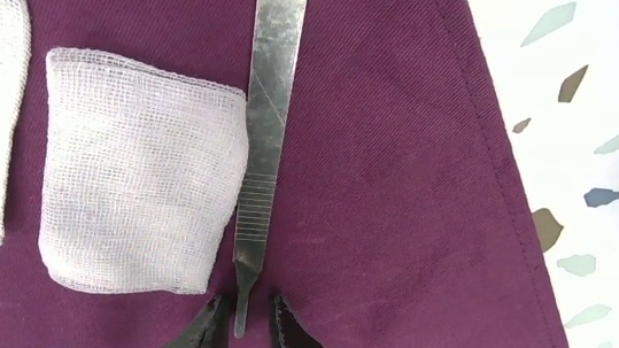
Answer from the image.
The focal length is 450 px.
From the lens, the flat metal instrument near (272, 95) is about 4 in away.
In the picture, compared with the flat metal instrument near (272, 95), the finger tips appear lower.
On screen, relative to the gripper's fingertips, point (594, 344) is lower.
